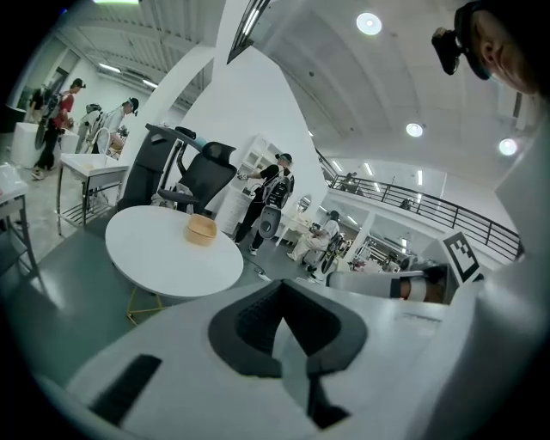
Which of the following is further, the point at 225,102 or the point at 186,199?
the point at 225,102

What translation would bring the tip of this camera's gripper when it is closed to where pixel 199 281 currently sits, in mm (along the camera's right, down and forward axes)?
(-215, 114, 182)

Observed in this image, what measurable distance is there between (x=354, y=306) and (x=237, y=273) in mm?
423

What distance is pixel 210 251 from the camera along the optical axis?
1.462 ft

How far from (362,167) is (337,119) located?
2.581 metres

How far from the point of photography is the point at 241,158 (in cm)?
238.0

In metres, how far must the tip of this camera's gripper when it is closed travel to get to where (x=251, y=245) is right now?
2.052

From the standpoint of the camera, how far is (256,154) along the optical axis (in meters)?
2.320

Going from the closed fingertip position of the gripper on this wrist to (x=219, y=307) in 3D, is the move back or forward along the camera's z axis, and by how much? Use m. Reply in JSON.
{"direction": "back", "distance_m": 0.047}

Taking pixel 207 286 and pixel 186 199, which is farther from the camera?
pixel 186 199

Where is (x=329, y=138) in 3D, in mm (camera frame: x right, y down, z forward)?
(2532, -3920, 5606)

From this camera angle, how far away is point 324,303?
0.067 meters

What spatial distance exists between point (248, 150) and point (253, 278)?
2.136 metres

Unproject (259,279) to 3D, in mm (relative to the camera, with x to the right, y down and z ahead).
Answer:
(-235, 760, 1495)

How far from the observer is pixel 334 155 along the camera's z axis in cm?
602.0

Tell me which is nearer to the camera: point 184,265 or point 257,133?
point 184,265

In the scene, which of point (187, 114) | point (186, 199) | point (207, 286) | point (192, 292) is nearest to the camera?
point (192, 292)

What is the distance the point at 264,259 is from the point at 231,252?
163.9cm

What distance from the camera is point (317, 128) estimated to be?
209.72 inches

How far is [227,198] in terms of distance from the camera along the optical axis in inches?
80.18

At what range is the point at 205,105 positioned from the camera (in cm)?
172.4

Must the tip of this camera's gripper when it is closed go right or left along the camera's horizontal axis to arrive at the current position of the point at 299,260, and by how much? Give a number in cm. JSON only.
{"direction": "right", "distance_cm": 48.0}

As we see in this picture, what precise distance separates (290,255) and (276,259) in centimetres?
62.7

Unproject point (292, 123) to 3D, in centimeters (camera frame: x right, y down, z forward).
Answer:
(32.3, -214.1, 254.9)

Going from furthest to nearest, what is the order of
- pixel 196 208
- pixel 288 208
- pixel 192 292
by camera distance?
pixel 288 208, pixel 196 208, pixel 192 292

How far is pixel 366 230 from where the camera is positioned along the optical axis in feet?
13.524

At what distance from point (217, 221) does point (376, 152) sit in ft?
20.656
